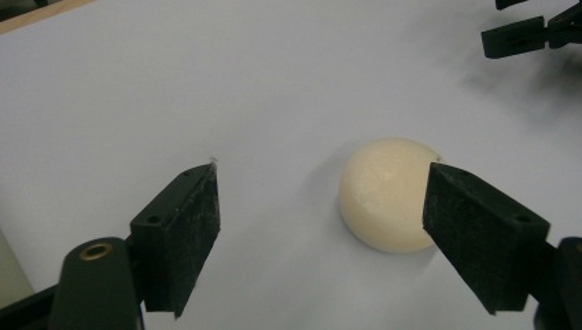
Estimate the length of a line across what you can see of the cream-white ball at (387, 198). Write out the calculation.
Physical size: about 6.7 cm
Edges: (382, 251), (394, 137)
Size in pixels = sqrt((394 - 382)^2 + (251 - 137)^2) = 115 px
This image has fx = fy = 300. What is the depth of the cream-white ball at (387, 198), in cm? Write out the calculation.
Distance from the camera = focal length * physical size / size in pixels = 300 * 6.7 / 115 = 17.5 cm
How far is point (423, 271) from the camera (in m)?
0.171
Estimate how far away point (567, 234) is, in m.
0.187
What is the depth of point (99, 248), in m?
0.066
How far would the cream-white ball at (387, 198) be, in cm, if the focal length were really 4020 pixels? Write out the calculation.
Distance from the camera = focal length * physical size / size in pixels = 4020 * 6.7 / 115 = 234.2 cm
